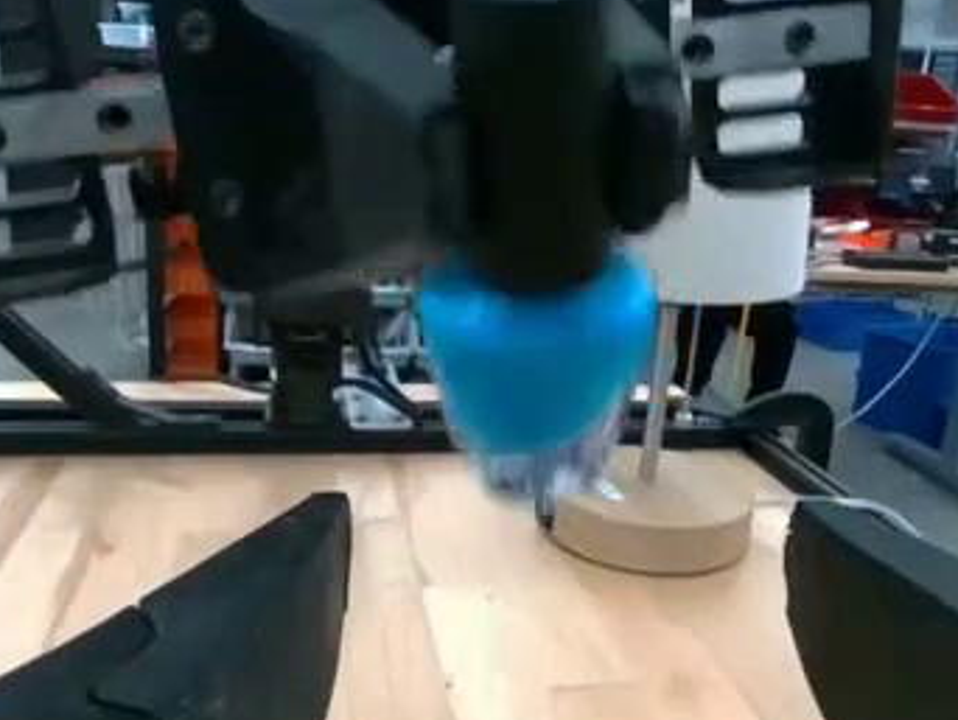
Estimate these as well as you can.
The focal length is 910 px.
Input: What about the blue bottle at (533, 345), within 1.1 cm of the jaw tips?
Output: Nope.
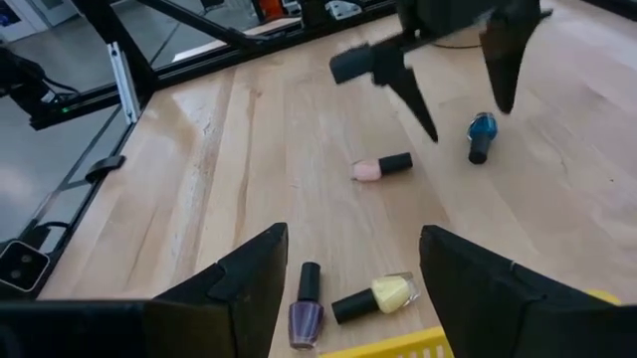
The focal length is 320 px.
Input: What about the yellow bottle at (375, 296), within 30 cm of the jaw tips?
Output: Yep.
